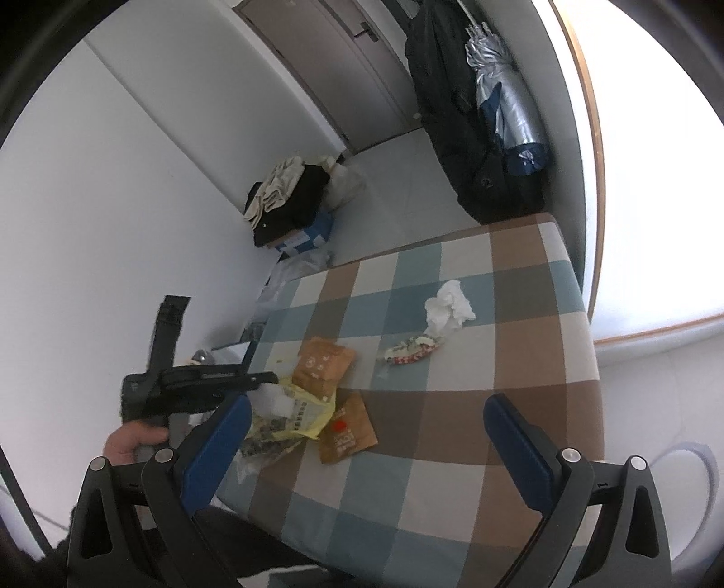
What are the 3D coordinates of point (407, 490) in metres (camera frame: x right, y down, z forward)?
(0.032, 0.147, 0.196)

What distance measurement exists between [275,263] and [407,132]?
5.396ft

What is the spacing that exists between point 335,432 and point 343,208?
1593 mm

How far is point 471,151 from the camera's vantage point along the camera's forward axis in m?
0.36

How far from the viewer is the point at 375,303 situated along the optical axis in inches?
13.50

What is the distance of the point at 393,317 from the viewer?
31.5 cm

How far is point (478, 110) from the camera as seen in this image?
0.28m

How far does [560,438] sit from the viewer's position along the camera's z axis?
15.3 cm

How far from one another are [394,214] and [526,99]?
1.10m

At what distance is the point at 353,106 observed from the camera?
1.94m

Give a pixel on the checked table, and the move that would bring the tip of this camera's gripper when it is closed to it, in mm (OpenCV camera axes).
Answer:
(521, 362), offset (126, 4, 78)

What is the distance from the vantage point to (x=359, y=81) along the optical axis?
1.72 meters

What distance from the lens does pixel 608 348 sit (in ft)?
1.30

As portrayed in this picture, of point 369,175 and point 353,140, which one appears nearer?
point 369,175

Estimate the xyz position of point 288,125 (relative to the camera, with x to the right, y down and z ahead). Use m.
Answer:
(-0.624, -1.446, 1.725)

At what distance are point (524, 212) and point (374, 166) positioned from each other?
1727 millimetres

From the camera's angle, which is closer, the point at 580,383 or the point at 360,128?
the point at 580,383

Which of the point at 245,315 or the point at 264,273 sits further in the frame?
the point at 264,273
